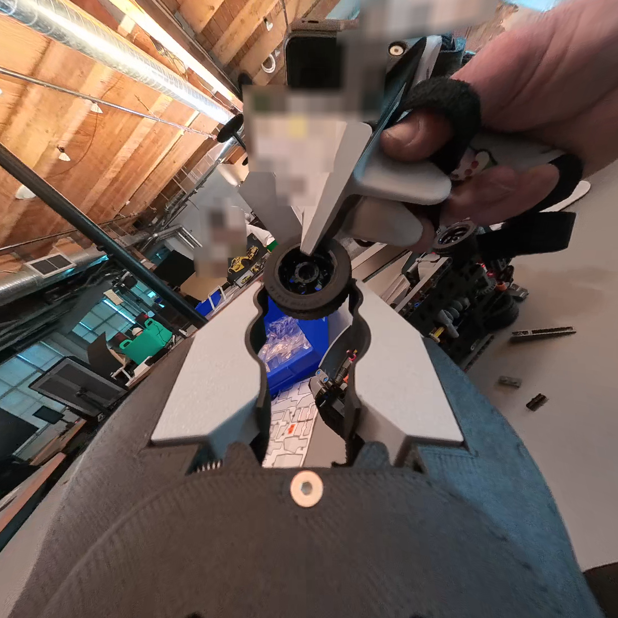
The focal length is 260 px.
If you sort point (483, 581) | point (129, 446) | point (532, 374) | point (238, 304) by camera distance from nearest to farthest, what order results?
1. point (483, 581)
2. point (129, 446)
3. point (238, 304)
4. point (532, 374)

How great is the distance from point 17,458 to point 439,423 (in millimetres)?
7905

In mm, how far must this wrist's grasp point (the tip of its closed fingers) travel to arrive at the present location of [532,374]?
235

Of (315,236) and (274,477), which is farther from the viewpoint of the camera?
(315,236)

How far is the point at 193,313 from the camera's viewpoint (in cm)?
97.9

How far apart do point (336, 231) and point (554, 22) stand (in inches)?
4.81

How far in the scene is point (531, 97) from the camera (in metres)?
0.119

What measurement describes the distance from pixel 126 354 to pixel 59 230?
3793 mm

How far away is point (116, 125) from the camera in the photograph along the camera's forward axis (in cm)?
388.0

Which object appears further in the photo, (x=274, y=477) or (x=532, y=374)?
(x=532, y=374)

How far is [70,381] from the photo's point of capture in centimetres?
121.1

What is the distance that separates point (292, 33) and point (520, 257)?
1.186 ft

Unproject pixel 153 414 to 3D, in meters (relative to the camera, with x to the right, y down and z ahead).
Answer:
(-0.040, 0.027, 0.067)

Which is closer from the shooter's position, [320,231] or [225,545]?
[225,545]

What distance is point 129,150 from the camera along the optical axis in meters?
4.884

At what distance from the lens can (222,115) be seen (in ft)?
15.156

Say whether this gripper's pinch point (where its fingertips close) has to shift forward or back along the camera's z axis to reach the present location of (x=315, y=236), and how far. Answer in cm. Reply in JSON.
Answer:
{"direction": "back", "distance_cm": 3.1}

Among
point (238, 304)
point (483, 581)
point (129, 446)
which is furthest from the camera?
point (238, 304)

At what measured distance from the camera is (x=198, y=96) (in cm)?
365.8

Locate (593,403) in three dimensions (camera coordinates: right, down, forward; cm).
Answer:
(21.6, 7.2, 19.7)

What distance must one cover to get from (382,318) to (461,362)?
9.30 inches

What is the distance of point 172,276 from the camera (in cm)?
200.0

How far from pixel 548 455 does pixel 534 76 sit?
0.239 meters

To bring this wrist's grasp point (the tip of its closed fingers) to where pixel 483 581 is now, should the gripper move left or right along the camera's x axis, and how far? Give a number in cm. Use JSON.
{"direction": "right", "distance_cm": 2.6}

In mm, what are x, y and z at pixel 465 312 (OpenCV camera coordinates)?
(171, 4, 283)

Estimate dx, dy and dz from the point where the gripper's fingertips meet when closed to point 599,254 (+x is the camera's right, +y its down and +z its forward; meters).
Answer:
(0.312, -0.043, 0.127)

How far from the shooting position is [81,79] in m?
2.683
